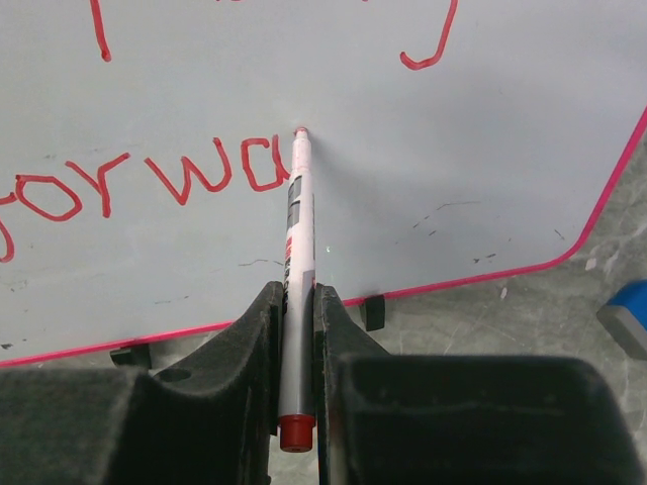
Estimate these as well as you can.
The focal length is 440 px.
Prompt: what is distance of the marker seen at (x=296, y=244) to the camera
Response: About 151 mm

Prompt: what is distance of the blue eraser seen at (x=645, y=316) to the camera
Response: About 311 mm

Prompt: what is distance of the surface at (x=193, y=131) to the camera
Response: About 182 mm

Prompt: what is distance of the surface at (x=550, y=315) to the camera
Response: About 326 mm

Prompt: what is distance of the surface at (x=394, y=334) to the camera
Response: About 311 mm

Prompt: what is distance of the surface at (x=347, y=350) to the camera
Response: About 90 mm

